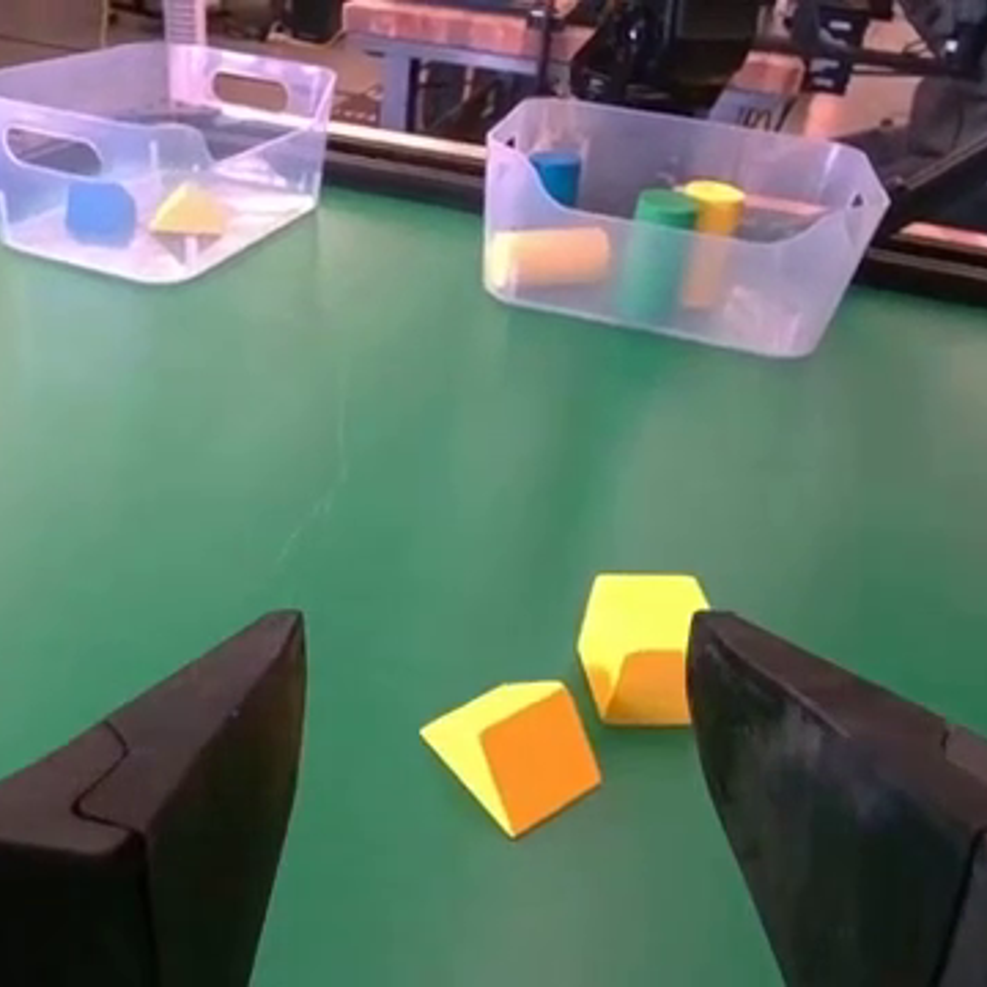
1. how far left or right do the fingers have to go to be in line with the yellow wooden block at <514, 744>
1.1 cm to the right
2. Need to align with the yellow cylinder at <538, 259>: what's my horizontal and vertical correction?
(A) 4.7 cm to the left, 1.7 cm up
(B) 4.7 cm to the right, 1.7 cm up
(B) 4.7 cm to the right, 1.7 cm up
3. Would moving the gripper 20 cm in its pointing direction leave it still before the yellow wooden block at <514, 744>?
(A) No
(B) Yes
(A) No
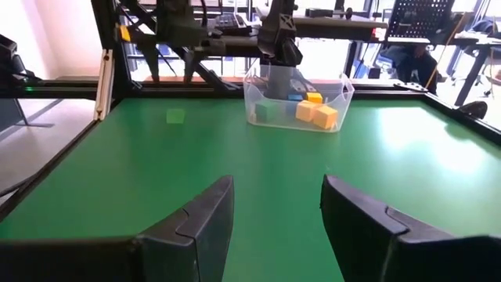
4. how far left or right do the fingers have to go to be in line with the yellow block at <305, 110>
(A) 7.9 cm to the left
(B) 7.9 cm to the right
(B) 7.9 cm to the right
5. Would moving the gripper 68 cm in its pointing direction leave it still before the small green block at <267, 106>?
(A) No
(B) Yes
(A) No
